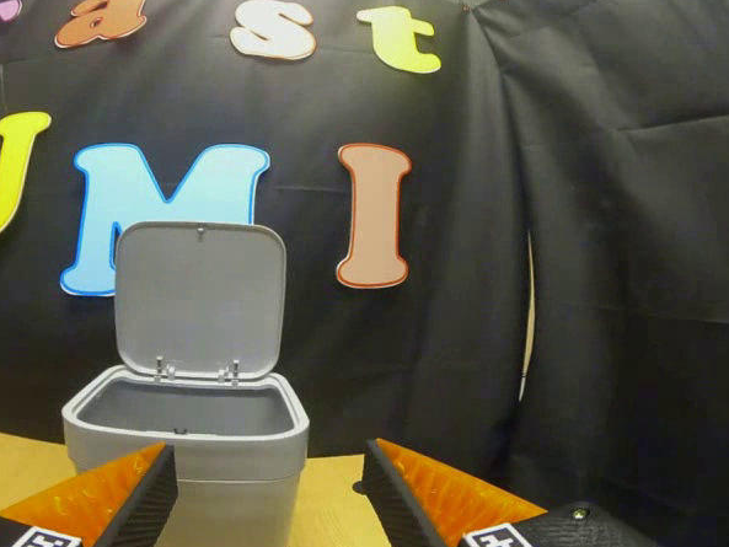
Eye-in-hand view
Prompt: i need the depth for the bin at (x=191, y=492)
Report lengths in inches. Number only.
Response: 8.7

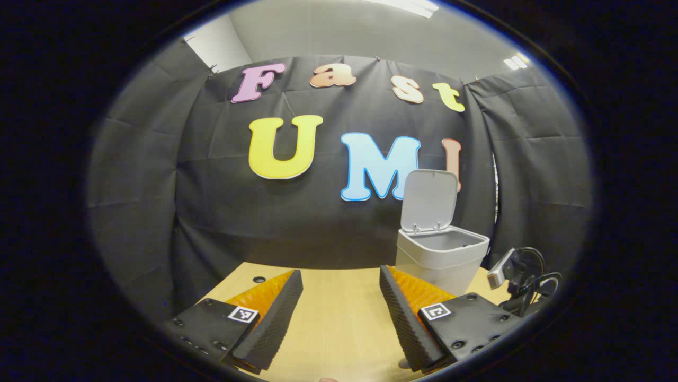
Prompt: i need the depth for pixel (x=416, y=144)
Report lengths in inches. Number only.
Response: 28.6

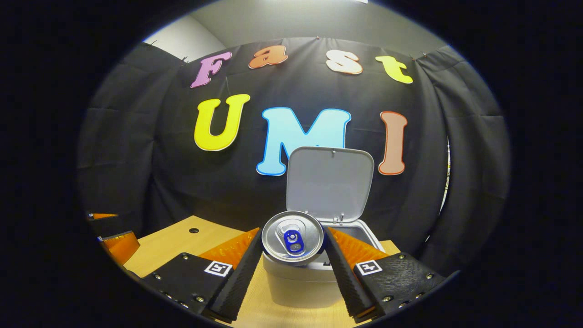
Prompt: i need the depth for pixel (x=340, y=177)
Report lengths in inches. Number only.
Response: 12.0

